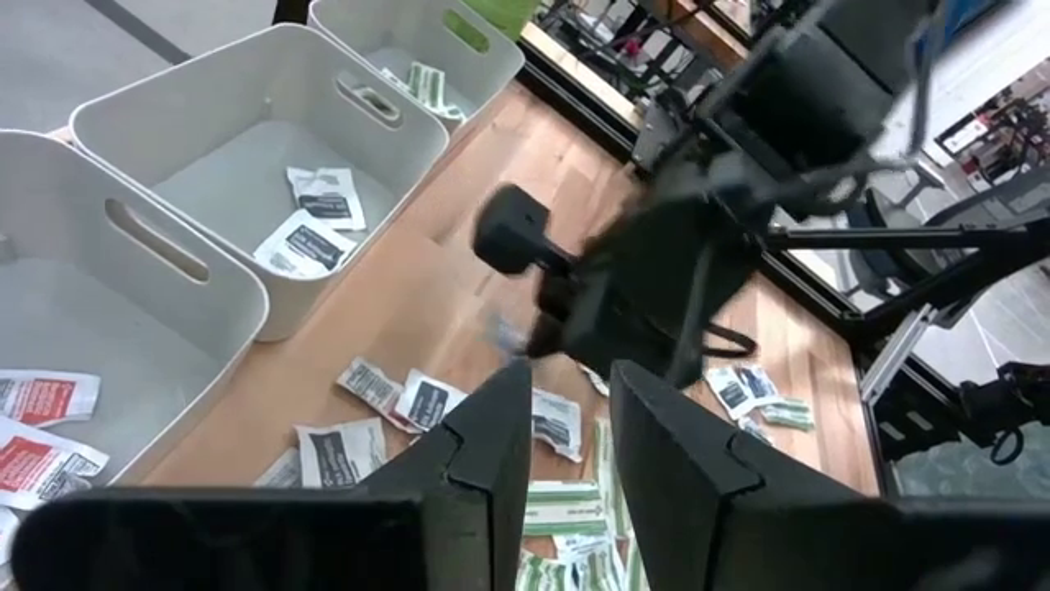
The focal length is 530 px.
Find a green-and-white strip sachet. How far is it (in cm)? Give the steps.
Location: (563, 503)
Endpoints: (566, 481), (566, 534)
Apparent span = 534 - 481 = 53 px
Physical span ≈ 3.4 cm
Depth = focal length × physical span / apparent span = 530 × 3.4 / 53 = 34.0 cm
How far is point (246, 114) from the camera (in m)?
0.381
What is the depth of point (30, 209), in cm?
25.0
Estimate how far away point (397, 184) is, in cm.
42.6
